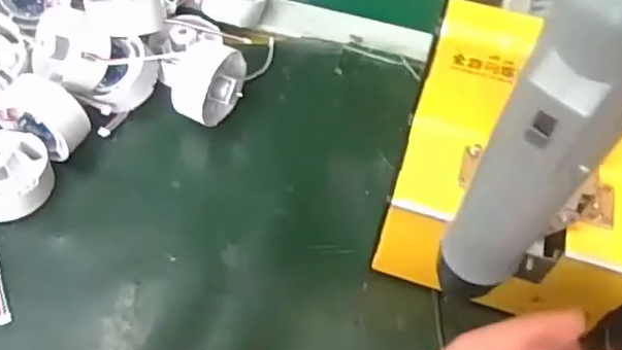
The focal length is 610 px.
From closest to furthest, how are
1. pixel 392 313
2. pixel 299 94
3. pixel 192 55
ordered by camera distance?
pixel 392 313, pixel 192 55, pixel 299 94

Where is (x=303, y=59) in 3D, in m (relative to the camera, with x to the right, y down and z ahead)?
(-0.006, -0.089, 0.461)

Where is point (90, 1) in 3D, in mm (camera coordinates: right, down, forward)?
(-150, -118, 401)

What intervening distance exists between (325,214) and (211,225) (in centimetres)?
7.0

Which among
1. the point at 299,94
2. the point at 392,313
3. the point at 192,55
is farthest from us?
the point at 299,94

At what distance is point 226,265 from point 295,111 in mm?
128

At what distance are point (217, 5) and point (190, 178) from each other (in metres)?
0.144

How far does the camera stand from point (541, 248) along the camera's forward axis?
0.986ft

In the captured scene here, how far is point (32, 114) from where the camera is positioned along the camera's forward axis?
0.367 m

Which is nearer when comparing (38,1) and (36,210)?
(36,210)

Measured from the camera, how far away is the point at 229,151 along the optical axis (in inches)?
16.18

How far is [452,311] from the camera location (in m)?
0.347

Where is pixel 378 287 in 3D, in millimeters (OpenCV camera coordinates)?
(38, 65, 358)

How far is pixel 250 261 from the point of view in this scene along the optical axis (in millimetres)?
360

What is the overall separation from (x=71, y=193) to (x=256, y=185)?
11.8 centimetres

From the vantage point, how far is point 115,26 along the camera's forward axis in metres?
0.399

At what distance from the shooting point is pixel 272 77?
45.2cm

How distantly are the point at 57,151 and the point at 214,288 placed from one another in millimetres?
136

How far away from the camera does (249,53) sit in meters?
0.450

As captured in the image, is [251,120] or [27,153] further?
[251,120]

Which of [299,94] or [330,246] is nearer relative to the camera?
[330,246]

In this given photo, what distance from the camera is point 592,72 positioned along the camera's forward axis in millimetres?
143

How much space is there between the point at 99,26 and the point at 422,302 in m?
0.268
